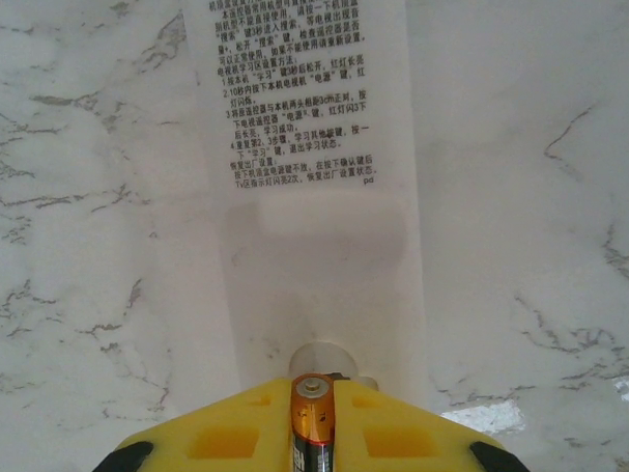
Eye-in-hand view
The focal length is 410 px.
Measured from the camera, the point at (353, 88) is 8.6cm away.
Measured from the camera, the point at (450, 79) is 9.8cm away.
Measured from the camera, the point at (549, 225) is 10.0cm away.
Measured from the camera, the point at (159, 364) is 12.7cm away.
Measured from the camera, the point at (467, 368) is 11.1cm away.
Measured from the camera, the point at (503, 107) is 9.7cm away.
